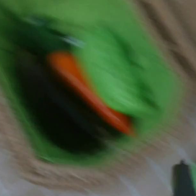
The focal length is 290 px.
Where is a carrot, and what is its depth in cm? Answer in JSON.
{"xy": [88, 91], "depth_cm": 31.6}
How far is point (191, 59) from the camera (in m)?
0.271
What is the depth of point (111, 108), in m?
0.311
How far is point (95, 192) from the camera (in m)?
0.341
